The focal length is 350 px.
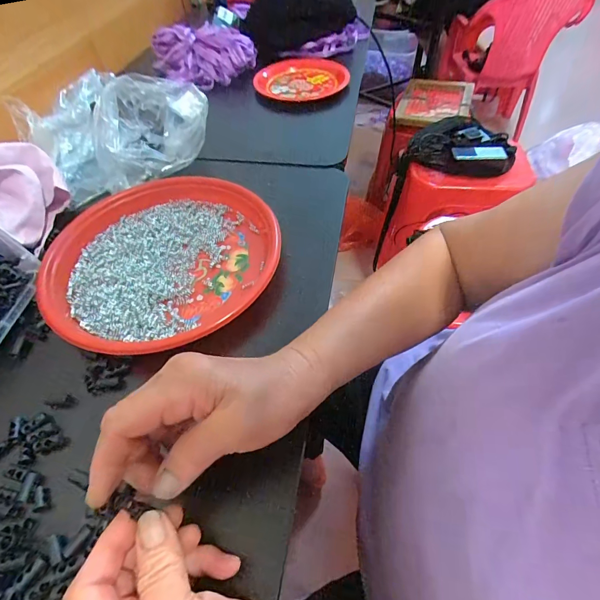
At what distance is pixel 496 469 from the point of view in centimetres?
18.9

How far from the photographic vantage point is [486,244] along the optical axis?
0.332 m

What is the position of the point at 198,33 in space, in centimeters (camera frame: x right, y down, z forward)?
(-18.8, -49.5, 64.9)

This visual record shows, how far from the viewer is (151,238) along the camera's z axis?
0.390m

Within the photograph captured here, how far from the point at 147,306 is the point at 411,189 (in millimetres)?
810

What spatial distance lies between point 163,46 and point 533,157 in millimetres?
1368

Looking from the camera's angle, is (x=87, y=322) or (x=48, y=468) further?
(x=87, y=322)

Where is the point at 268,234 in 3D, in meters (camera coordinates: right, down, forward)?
(-0.035, -0.073, 0.385)

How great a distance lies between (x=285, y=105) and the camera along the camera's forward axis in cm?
59.9

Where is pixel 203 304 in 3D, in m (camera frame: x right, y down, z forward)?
(-0.096, 0.005, 0.346)

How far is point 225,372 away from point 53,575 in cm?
17.1

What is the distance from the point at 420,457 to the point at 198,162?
475 mm

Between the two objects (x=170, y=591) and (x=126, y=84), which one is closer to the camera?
(x=170, y=591)

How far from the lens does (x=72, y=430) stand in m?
0.288

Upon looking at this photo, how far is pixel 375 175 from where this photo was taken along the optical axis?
126.4cm

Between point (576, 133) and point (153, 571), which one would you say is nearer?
point (153, 571)

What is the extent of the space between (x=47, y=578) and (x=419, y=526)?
0.805ft

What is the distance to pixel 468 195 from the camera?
925 millimetres

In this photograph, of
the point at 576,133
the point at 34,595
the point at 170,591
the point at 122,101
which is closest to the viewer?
the point at 170,591

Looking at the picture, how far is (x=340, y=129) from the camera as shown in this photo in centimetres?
67.3

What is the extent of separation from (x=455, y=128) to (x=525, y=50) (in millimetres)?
960

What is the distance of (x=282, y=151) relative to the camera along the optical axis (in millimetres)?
722

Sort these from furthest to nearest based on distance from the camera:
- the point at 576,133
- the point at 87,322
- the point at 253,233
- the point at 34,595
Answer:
the point at 576,133 > the point at 253,233 > the point at 87,322 > the point at 34,595
